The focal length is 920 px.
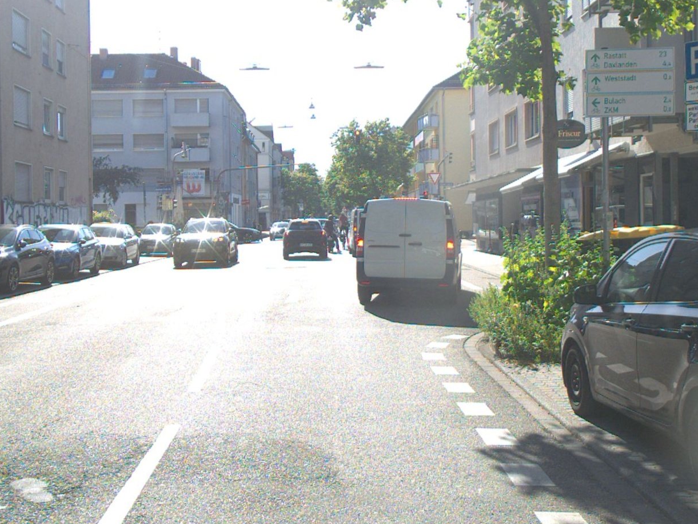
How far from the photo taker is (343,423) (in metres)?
7.33

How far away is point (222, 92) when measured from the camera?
256 ft

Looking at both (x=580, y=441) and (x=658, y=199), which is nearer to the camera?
(x=580, y=441)

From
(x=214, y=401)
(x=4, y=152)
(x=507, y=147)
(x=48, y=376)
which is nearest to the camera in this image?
(x=214, y=401)

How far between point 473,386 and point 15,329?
326 inches

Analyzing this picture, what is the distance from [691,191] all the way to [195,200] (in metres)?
61.0

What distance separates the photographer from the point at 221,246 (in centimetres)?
3239

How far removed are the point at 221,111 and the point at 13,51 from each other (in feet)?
145

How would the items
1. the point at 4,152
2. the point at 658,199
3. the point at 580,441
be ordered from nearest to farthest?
the point at 580,441, the point at 658,199, the point at 4,152

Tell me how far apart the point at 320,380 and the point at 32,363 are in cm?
363

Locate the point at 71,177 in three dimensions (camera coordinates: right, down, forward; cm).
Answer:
(-1279, -371, 4222)

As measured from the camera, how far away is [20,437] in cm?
702

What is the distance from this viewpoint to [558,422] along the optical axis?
751cm

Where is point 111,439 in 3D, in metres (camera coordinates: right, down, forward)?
(-1.72, 1.22, 6.72)

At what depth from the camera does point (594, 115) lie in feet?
35.3

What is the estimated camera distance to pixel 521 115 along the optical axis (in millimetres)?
35269

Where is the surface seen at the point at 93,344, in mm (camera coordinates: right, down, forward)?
(-3350, 1026, 12084)

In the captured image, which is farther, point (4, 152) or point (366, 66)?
point (366, 66)

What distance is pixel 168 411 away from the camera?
769 centimetres

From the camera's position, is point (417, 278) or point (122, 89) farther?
point (122, 89)

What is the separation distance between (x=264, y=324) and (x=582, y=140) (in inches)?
595

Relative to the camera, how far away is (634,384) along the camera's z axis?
20.8 feet

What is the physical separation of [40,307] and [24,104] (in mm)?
19810
